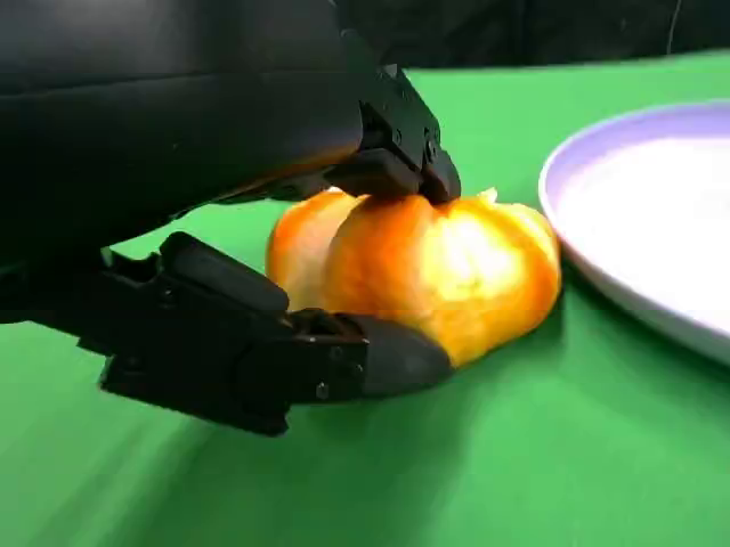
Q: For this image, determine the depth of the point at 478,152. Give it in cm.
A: That's 30.4 cm.
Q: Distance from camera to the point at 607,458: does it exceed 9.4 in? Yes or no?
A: No.
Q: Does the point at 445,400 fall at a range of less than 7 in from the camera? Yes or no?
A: Yes.
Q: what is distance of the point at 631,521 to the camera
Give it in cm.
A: The point at 631,521 sits about 10.2 cm away.
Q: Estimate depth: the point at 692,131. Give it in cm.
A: Its depth is about 23.9 cm.
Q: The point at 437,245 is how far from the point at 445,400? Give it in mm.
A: approx 48 mm
